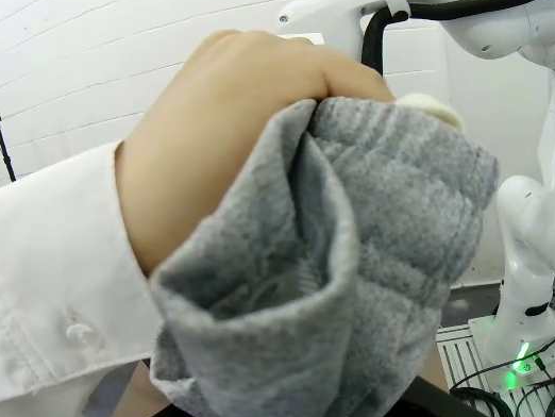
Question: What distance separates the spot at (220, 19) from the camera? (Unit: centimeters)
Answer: 153.5cm

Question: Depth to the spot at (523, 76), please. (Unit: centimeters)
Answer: 144.1cm

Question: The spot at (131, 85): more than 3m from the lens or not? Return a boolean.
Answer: false

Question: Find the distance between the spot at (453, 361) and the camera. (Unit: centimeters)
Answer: 73.6cm

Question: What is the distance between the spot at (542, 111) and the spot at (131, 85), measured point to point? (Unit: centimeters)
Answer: 197.5cm

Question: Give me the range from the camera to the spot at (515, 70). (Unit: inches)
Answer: 56.7in

